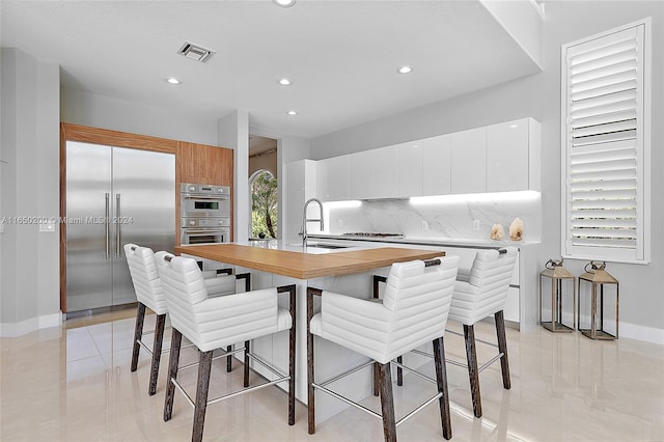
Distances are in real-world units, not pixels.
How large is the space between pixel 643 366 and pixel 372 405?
205 centimetres

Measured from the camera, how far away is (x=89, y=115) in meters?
4.24

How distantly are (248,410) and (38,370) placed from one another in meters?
1.63

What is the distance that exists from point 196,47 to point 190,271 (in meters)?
2.34

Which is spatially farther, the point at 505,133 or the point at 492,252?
the point at 505,133

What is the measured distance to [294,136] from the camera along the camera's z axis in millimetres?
6332

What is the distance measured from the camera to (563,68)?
3.43 metres

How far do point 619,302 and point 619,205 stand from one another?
87 cm

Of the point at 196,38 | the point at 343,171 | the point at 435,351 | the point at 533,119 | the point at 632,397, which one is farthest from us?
the point at 343,171

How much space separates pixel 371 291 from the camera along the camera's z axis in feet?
7.27

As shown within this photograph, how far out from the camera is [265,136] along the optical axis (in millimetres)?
5957

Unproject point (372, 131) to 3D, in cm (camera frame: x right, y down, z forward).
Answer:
(63, -138, 538)

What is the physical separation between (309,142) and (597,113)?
4.45 m

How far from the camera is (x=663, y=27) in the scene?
2934 mm

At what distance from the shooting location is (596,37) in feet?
10.7

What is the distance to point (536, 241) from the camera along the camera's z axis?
364 cm

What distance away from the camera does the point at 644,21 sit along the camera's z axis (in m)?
3.00

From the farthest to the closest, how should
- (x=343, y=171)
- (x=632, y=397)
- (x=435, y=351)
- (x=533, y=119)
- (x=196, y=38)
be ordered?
1. (x=343, y=171)
2. (x=533, y=119)
3. (x=196, y=38)
4. (x=632, y=397)
5. (x=435, y=351)

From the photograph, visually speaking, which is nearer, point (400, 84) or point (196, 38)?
point (196, 38)

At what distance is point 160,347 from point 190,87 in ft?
9.80

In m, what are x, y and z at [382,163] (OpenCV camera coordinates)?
(0.70, -0.80, 4.84)

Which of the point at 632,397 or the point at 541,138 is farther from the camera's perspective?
the point at 541,138

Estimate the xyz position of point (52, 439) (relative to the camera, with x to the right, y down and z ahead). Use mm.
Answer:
(-1341, 1048, 1678)
